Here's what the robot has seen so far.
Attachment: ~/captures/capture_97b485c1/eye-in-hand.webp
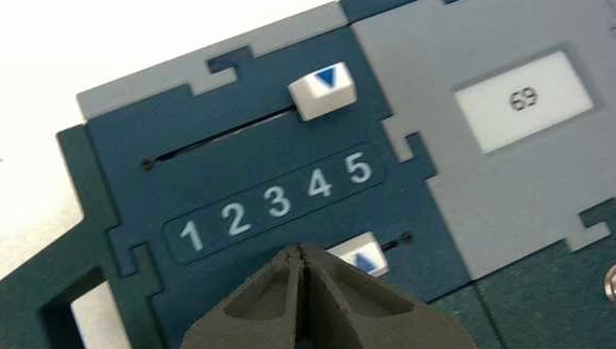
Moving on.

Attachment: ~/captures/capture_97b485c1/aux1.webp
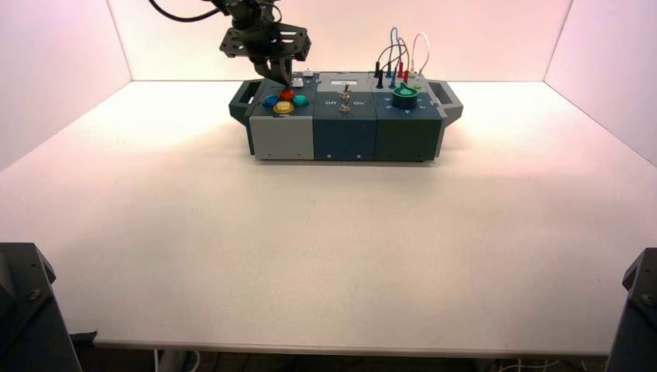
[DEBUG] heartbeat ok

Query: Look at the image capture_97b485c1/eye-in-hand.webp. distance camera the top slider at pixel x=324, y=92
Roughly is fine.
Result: 15 centimeters
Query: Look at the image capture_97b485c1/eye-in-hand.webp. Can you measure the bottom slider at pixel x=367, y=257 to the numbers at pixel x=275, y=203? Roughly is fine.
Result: 3 centimeters
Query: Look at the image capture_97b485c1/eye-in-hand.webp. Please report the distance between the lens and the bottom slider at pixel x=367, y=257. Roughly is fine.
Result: 15 centimeters
